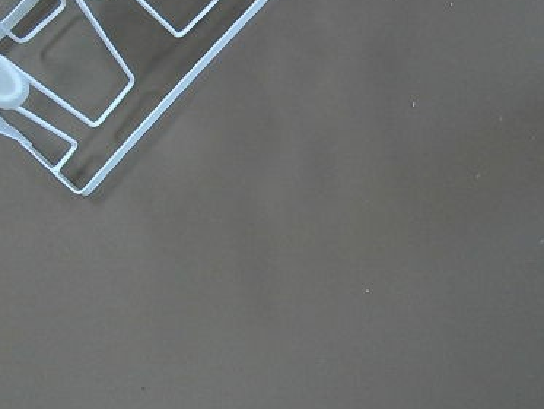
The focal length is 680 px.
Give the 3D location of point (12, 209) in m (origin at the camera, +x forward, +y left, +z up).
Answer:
(0.486, 0.183, -0.003)

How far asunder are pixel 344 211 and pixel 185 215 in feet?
0.36

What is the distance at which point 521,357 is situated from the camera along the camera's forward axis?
1.472 ft

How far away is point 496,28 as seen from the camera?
0.47 m

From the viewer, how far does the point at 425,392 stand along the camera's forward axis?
0.45 m

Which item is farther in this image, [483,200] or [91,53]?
[91,53]

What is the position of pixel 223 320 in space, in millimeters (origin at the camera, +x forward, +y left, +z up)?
(467, 33, -79)

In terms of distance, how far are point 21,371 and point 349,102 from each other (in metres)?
0.29

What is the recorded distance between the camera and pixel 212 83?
18.94 inches

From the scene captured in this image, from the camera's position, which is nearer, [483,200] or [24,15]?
[483,200]

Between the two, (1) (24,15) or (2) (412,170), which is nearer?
(2) (412,170)

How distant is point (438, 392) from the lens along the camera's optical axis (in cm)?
45.1

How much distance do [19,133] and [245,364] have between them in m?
0.23

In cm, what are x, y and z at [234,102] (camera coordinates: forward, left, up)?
(47.9, 2.7, 7.2)

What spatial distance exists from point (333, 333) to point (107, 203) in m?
0.18

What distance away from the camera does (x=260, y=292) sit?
0.47m

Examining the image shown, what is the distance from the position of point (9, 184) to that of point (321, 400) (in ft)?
0.87

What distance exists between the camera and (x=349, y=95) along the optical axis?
0.47m

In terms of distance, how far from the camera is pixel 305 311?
46.3cm

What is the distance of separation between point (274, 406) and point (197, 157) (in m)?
0.18

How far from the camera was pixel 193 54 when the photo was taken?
1.587 feet
